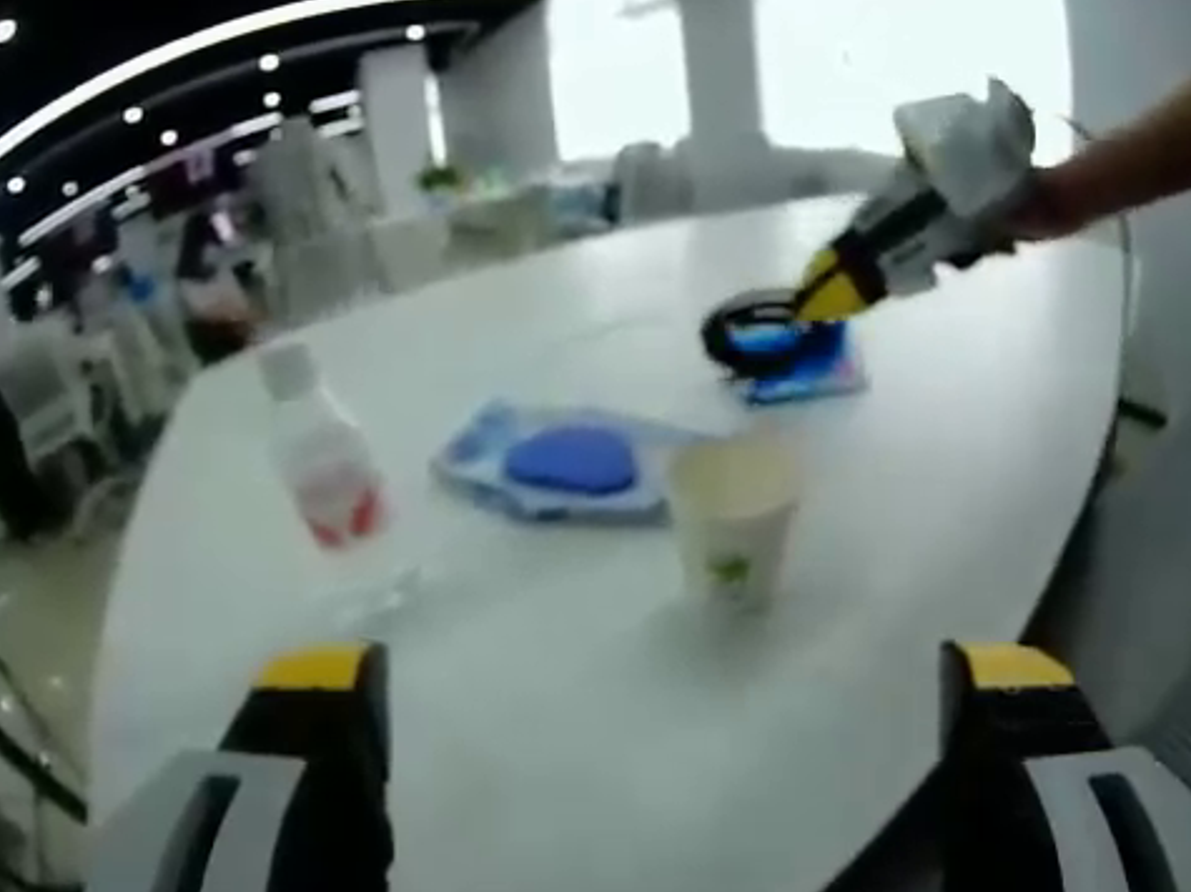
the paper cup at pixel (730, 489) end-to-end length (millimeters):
93
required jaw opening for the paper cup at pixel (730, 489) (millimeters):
57
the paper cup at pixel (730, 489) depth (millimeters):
263
